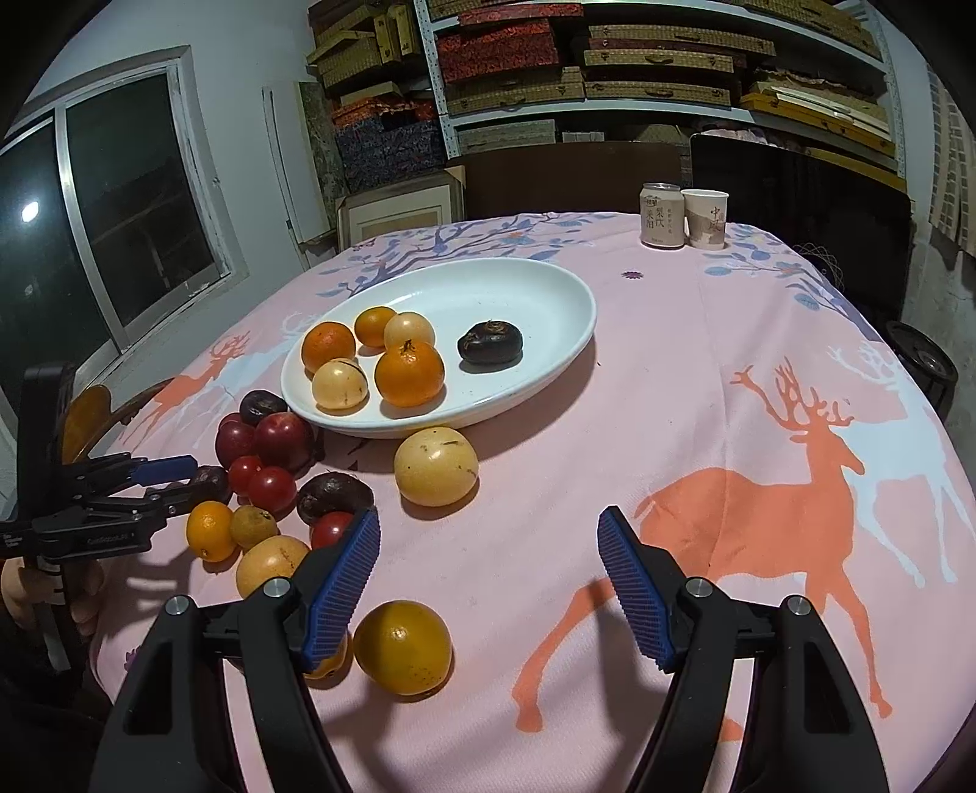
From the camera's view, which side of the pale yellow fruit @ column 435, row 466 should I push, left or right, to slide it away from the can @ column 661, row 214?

right

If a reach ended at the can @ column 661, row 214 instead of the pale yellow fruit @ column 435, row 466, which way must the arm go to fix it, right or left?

left

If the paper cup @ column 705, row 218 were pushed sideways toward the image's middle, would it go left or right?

left

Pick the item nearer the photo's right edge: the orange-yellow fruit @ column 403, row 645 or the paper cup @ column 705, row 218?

the paper cup

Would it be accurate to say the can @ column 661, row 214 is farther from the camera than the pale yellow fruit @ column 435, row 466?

yes

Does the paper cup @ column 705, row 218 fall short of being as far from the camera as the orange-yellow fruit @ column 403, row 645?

no

